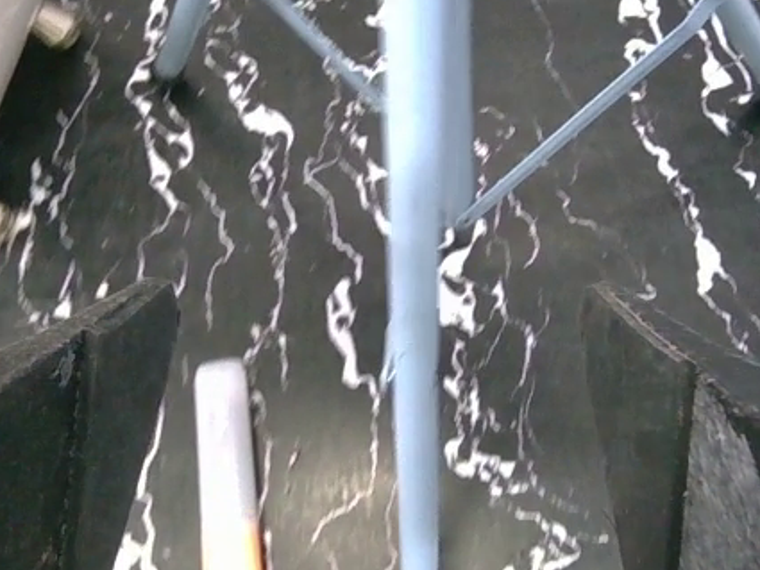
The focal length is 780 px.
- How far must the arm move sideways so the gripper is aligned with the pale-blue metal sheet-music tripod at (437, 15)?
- 1.3 centimeters to the right
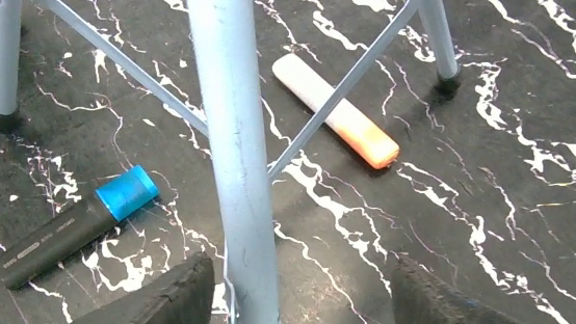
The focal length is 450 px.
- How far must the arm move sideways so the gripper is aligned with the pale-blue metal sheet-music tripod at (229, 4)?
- 1.3 centimeters to the left
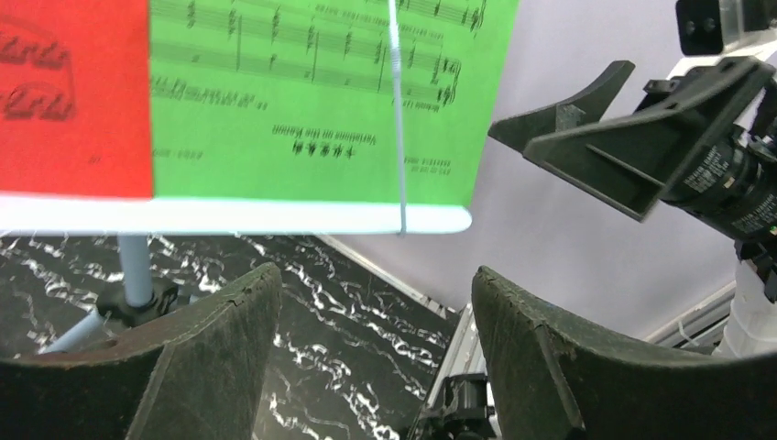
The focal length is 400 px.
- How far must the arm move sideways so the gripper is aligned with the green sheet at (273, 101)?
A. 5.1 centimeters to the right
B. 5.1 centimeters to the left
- B
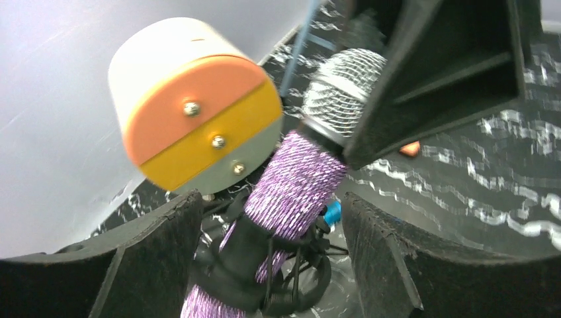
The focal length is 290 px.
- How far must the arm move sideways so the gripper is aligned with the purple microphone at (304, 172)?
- 1.7 centimeters to the right
